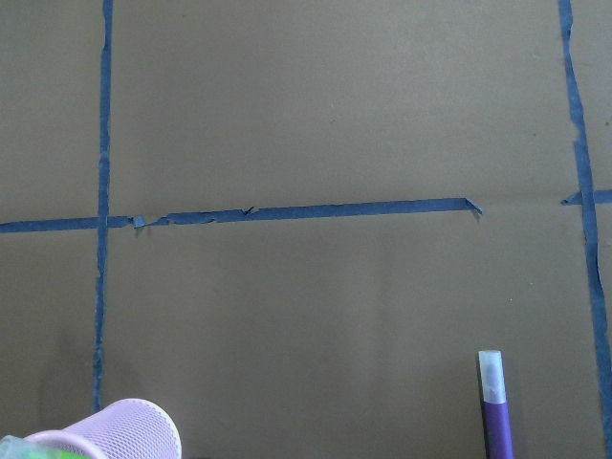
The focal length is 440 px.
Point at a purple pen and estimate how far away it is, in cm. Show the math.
Position in the image: (498, 432)
Opposite edges: (483, 406), (506, 403)
Apparent span = √((506 - 483)² + (406 - 403)²) = 23 px
Actual span ≈ 1.6 cm
Depth = focal length × actual span / apparent span = 440 × 1.6 / 23 = 30.6 cm
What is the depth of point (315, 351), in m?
0.351
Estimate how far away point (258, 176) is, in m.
0.375
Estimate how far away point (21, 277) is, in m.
0.390
